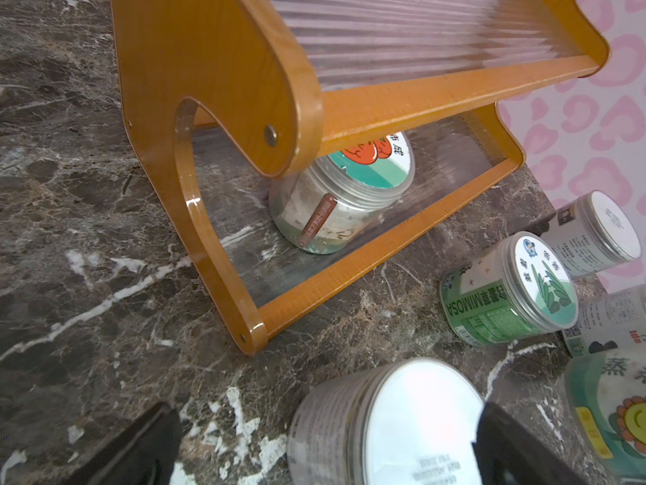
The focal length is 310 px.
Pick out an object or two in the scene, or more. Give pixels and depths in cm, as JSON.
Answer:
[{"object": "sunflower jar", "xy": [638, 417], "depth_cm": 20.3}]

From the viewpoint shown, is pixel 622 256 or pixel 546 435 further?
pixel 622 256

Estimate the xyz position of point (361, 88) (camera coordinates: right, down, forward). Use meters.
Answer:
(0.016, -0.060, 0.128)

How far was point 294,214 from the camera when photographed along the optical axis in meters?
0.228

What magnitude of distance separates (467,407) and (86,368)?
213 millimetres

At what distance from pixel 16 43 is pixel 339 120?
29.0cm

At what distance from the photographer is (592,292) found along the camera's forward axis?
47.3 centimetres

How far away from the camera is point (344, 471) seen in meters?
0.138

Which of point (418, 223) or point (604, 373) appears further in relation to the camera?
point (418, 223)

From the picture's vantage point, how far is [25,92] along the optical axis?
226mm

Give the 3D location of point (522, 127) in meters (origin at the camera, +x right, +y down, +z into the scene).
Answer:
(0.410, -0.222, 0.631)

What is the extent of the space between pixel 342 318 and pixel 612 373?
20.1 cm

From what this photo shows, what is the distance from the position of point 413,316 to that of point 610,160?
1.693 ft

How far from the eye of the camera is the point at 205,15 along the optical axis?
0.343ft

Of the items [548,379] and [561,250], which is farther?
[561,250]

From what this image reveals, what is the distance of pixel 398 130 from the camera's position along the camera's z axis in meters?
0.135

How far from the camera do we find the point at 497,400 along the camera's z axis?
30.2 centimetres

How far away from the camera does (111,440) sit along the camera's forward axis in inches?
6.74
